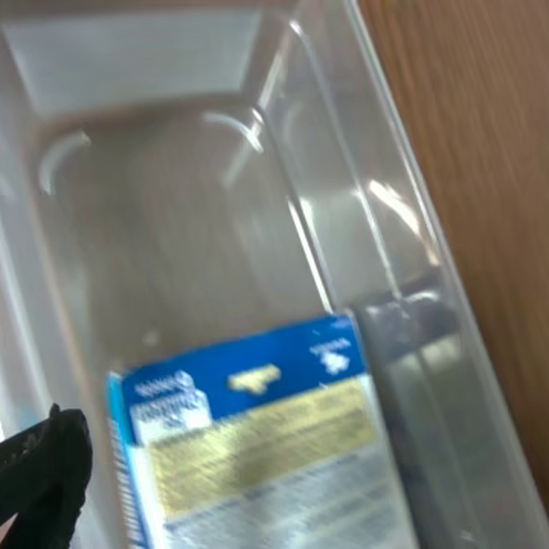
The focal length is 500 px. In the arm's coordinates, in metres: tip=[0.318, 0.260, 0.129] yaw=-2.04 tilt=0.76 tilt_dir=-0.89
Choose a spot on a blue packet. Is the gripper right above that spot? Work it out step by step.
Blue packet: at (253, 450)
Going straight down, the gripper lands at: (233, 427)
Offset right in the image: about 0.009 m
Offset up in the image: about -0.009 m
Image right, in the arm's axes = (cos(yaw), sin(yaw)) = (cos(-2.04), sin(-2.04)) = (-0.452, -0.892)
Image up, in the arm's axes = (-sin(yaw), cos(yaw)) = (0.892, -0.452)
Move = offset right * image right + offset up * image up = 0.009 * (-0.452, -0.892) + (-0.009) * (0.892, -0.452) = (-0.012, -0.004) m
New position = tip + move = (0.318, 0.260) + (-0.012, -0.004) = (0.306, 0.256) m
Distance to move = sqrt((-0.012)^2 + (-0.004)^2) = 0.013 m
Lined up (within 0.02 m)? 0.013 < 0.02, so yes
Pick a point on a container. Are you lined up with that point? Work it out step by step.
Container: at (170, 170)
Going straight down, the gripper lands at: (233, 427)
Offset right in the image: about -0.031 m
Offset up in the image: about 0.115 m
Image right, in the arm's axes = (cos(yaw), sin(yaw)) = (cos(-2.04), sin(-2.04)) = (-0.452, -0.892)
Image up, in the arm's axes = (-sin(yaw), cos(yaw)) = (0.892, -0.452)
Move = offset right * image right + offset up * image up = -0.031 * (-0.452, -0.892) + 0.115 * (0.892, -0.452) = (0.117, -0.024) m
New position = tip + move = (0.318, 0.260) + (0.117, -0.024) = (0.435, 0.236) m
Distance to move = sqrt(0.117^2 + (-0.024)^2) = 0.119 m
Lined up (within 0.02 m)? 0.119 >= 0.02, so no
